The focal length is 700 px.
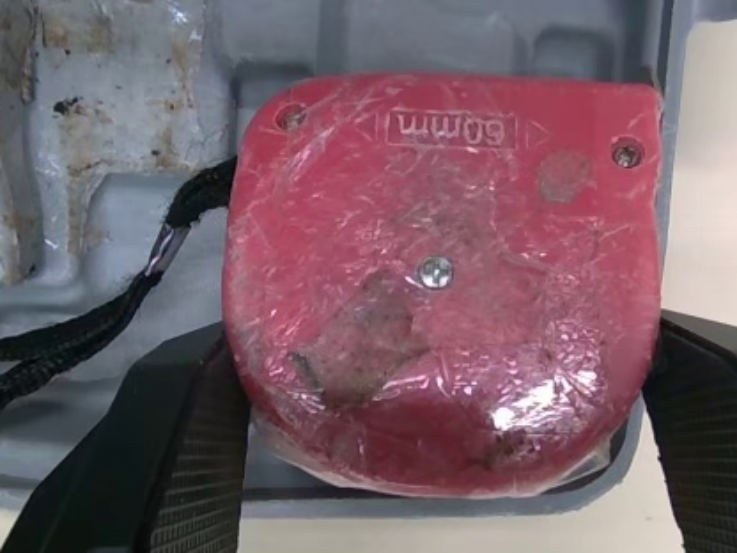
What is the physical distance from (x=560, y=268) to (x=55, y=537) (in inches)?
2.48

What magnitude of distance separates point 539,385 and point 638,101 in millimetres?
40

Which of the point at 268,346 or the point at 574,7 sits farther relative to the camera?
the point at 574,7

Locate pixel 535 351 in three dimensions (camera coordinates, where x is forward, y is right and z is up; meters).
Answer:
(0.088, 0.021, -0.009)

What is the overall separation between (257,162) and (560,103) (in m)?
0.041

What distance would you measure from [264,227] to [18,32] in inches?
2.12

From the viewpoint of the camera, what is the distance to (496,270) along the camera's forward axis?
89 mm

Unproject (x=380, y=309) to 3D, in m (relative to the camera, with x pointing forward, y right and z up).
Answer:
(0.088, 0.001, -0.004)

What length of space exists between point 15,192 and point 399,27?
6.7cm

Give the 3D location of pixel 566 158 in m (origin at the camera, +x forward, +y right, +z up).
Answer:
(0.091, 0.026, 0.015)

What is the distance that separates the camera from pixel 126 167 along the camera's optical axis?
0.378ft

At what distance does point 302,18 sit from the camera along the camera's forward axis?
4.54 inches

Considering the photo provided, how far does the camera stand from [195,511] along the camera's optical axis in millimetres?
74

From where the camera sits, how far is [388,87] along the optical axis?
93 millimetres

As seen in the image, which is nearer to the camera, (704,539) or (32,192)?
(704,539)

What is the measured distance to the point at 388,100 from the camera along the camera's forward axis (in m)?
0.092

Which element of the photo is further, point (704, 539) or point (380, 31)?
point (380, 31)

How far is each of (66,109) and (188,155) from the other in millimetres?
20

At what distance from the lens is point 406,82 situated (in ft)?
0.305

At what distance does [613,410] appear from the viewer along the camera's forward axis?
89mm

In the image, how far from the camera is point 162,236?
0.379ft
